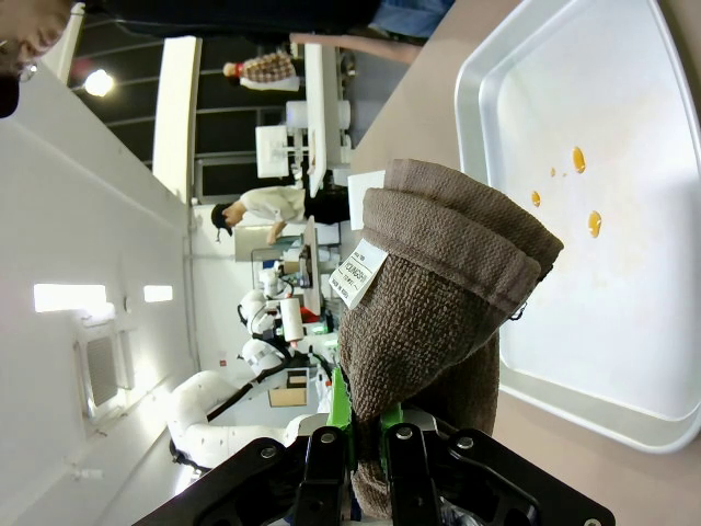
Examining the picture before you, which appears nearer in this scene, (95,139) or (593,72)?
(593,72)

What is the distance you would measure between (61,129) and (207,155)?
363.6 cm

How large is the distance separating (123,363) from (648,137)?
3730 millimetres

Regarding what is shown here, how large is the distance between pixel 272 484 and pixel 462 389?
0.07 m

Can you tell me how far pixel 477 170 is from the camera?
42.4 cm

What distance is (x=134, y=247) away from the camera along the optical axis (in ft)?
11.84

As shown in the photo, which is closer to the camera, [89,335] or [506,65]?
[506,65]

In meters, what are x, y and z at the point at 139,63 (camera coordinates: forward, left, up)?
(5.185, 3.385, 3.323)

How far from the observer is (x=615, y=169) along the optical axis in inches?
9.46

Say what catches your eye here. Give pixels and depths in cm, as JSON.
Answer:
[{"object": "limp brown terry cloth", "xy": [438, 275], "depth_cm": 10.7}]

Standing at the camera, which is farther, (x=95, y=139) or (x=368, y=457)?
(x=95, y=139)

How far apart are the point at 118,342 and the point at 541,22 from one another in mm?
3627

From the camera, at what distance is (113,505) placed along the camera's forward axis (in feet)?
7.46

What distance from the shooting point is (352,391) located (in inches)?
4.55

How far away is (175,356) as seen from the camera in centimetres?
465.8

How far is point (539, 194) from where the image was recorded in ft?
1.10

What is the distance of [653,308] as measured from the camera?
0.21 m

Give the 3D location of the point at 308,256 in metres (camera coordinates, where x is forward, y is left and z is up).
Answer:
(2.530, 0.268, 0.084)
